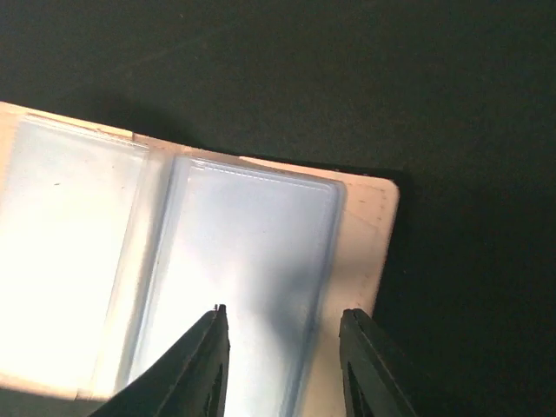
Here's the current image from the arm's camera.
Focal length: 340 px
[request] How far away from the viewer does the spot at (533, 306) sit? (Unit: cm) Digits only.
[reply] 9.1
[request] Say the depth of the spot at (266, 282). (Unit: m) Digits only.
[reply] 0.108
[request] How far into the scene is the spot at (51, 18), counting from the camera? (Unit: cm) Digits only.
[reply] 17.7
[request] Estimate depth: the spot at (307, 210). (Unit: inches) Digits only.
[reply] 4.2
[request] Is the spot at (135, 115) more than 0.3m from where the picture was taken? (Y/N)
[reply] N
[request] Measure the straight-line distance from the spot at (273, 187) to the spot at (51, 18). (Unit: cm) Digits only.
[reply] 16.4
